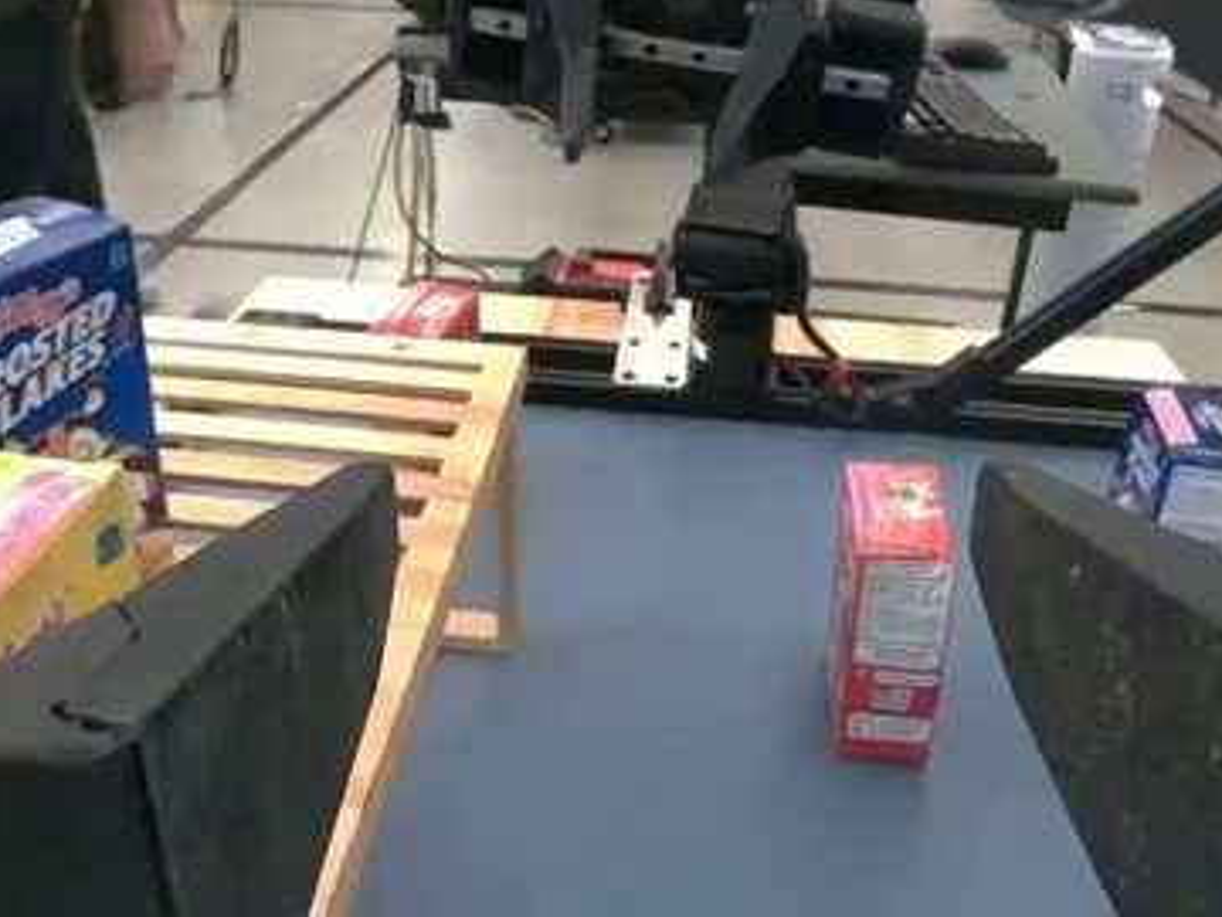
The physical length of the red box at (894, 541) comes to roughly 5.3 inches.
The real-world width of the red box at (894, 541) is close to 1.8 inches.
